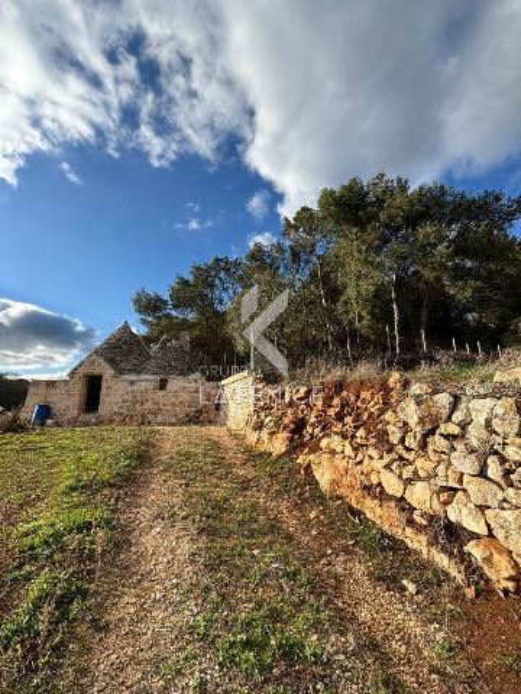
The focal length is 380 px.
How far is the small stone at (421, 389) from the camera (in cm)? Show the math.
Opposite edges: (409, 388), (432, 389)
True size ≈ 31.9 cm
Size in pixels = √((432 - 409)² + (389 - 388)²) = 23 px
Depth = focal length · true size / size in pixels = 380 · 31.9 / 23 = 527.0 cm
